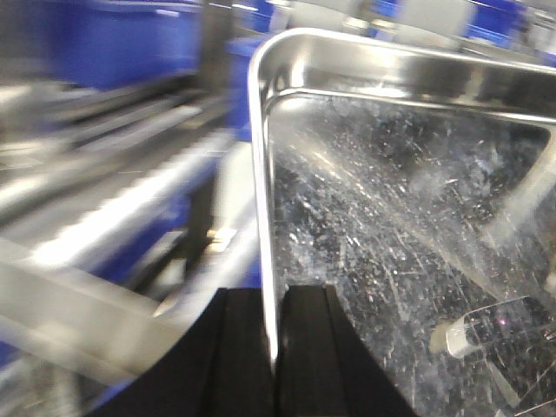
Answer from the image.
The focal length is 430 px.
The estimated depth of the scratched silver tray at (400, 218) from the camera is 206 millimeters.
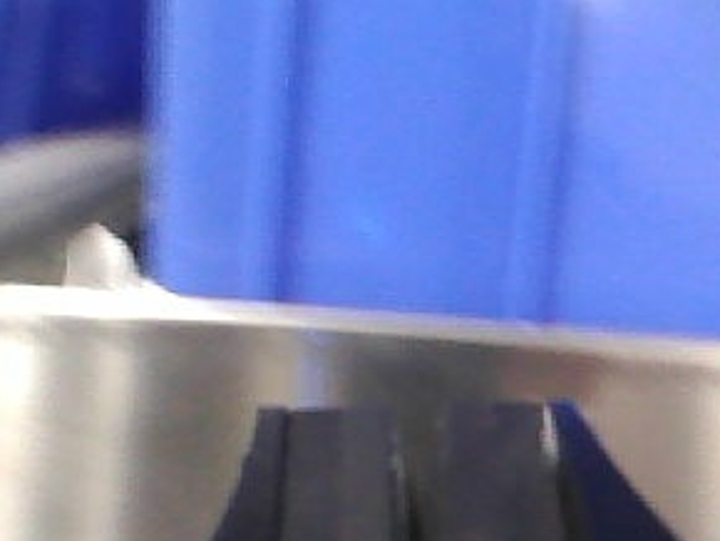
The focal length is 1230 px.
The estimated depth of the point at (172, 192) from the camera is 299 millimeters.
